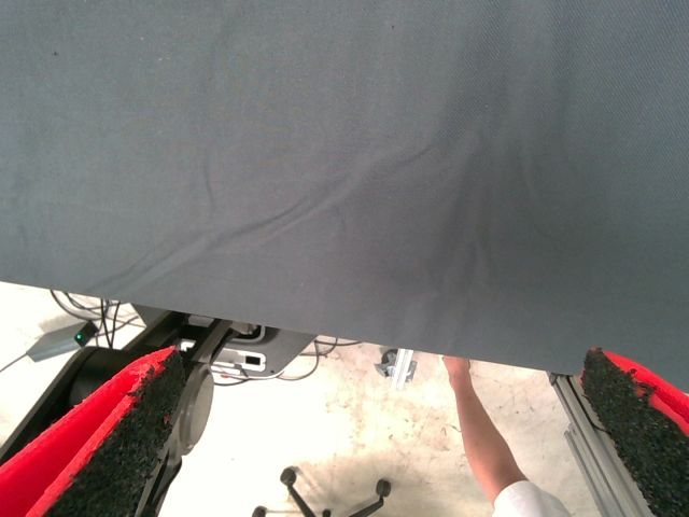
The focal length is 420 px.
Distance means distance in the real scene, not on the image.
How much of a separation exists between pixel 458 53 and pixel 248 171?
4.89 inches

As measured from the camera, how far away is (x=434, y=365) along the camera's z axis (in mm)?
1533

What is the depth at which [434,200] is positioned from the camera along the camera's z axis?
23.7 cm

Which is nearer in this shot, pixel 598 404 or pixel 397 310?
pixel 598 404

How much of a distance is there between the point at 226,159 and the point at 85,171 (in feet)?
0.27

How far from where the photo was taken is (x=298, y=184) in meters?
0.23

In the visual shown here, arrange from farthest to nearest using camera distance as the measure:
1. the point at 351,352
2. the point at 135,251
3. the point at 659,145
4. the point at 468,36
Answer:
the point at 351,352, the point at 135,251, the point at 659,145, the point at 468,36

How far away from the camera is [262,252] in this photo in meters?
0.26

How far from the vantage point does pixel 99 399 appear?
0.243 feet

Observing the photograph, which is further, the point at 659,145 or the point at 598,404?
the point at 659,145

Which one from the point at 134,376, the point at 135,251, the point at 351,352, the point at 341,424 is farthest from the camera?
the point at 341,424

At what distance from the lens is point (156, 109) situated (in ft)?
0.71

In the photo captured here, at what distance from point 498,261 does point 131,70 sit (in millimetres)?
228

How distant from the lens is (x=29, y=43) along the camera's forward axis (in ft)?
0.66

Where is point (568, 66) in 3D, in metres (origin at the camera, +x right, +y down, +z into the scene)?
(0.108, -0.098, 0.200)

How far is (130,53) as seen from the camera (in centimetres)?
20.3

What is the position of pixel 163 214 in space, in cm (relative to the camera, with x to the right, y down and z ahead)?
(-11.0, -3.1, 24.6)

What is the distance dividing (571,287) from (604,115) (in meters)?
0.10

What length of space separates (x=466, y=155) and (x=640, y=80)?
0.09m

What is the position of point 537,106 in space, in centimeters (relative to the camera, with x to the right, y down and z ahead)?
(9.7, -8.2, 21.0)

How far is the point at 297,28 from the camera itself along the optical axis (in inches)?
7.71

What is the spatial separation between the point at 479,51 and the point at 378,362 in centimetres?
140.9

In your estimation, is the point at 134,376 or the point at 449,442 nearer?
the point at 134,376
